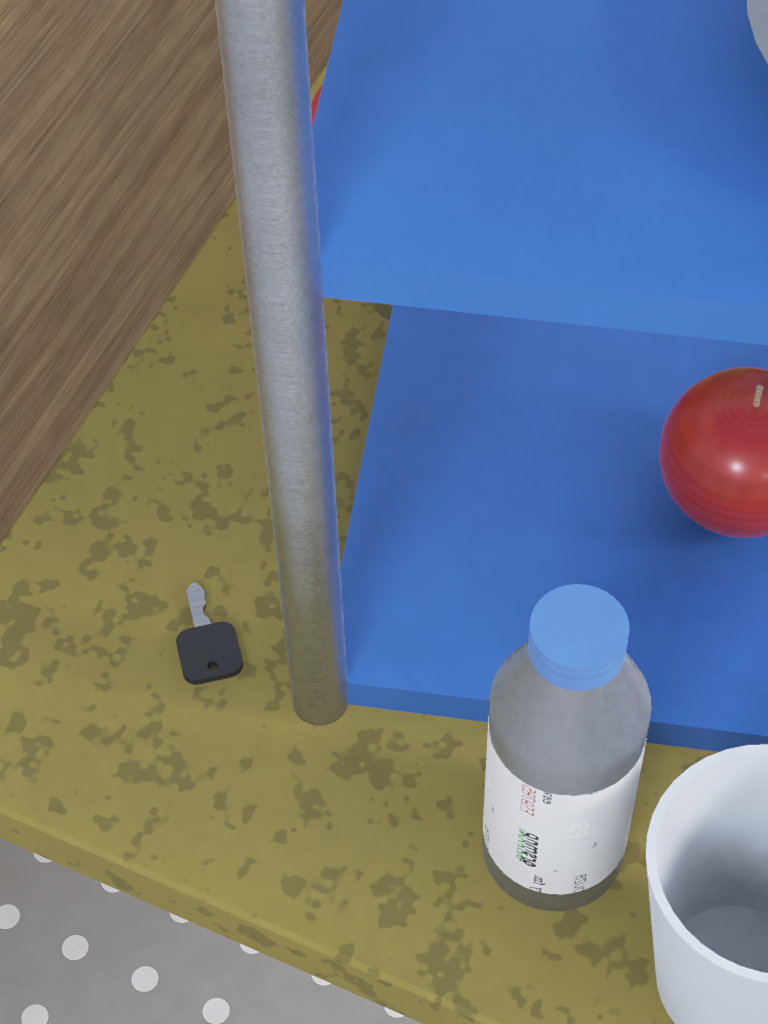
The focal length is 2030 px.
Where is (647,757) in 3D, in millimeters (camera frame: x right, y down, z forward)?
(98, 92, 758)

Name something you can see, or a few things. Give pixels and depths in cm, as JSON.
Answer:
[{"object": "key", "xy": [207, 645], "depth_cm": 78.4}]

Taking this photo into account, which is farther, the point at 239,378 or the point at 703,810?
the point at 239,378

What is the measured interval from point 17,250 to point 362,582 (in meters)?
0.602

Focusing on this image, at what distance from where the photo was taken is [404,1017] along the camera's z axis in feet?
4.901

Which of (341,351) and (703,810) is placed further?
(341,351)

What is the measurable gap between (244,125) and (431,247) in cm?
7.6

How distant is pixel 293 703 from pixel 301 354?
8.52 inches

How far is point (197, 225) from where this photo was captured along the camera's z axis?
1.568 meters

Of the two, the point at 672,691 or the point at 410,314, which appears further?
the point at 410,314

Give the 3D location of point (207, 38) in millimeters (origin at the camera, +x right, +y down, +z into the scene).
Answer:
(-127, -342, 1466)

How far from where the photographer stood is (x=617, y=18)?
61.6 cm

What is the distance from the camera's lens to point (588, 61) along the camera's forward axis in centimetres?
60.6

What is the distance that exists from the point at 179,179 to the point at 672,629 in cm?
83.3

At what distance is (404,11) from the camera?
0.620m

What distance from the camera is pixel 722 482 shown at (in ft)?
2.466

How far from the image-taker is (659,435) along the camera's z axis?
32.36 inches

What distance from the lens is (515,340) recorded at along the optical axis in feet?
2.793
